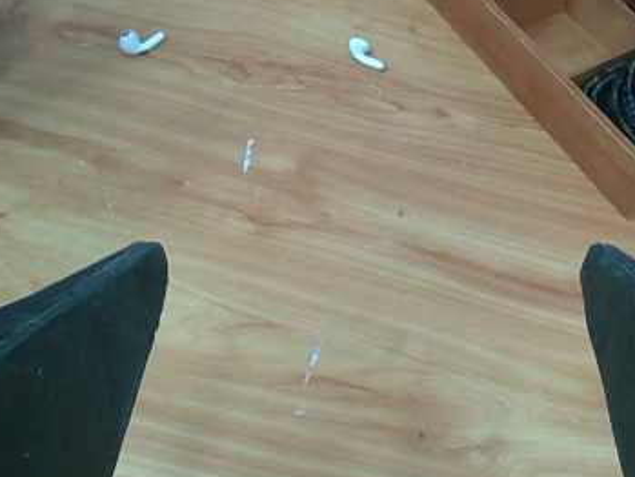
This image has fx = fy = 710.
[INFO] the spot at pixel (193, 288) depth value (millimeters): 424
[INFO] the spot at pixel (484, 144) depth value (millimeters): 469
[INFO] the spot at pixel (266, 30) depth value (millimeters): 526
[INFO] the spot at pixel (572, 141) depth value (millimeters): 450
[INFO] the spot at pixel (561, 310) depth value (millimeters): 409
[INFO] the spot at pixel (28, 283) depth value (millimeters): 428
